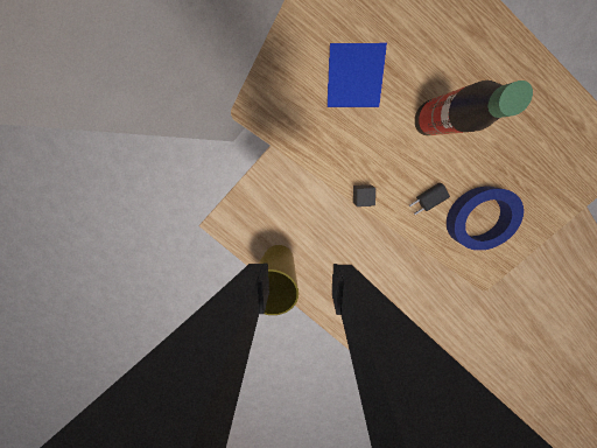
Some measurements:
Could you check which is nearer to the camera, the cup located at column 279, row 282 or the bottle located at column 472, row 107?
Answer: bottle
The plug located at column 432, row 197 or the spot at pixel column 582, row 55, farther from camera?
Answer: spot at pixel column 582, row 55
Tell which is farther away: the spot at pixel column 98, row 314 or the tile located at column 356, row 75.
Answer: spot at pixel column 98, row 314
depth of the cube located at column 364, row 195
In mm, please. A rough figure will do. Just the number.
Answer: 351
